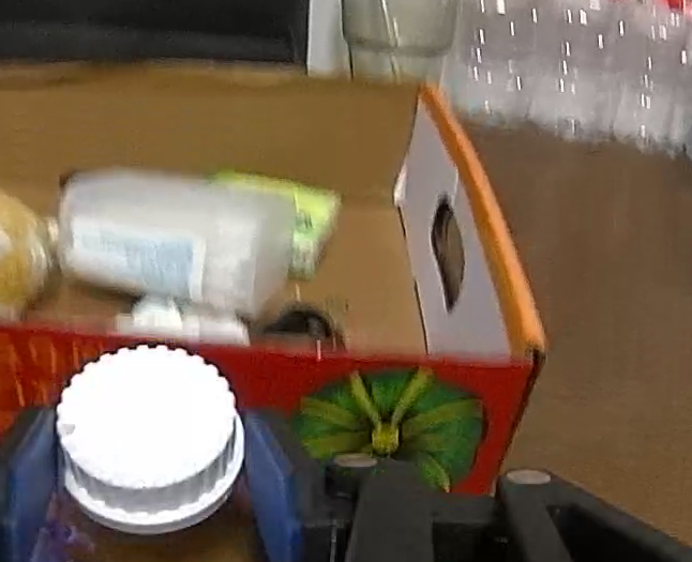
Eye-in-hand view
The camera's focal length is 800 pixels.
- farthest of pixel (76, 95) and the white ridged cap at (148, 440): pixel (76, 95)
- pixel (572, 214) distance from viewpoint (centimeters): 46
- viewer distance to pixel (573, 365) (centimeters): 33
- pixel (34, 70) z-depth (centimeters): 38
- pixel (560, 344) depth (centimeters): 34
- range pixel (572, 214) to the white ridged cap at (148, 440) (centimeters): 37
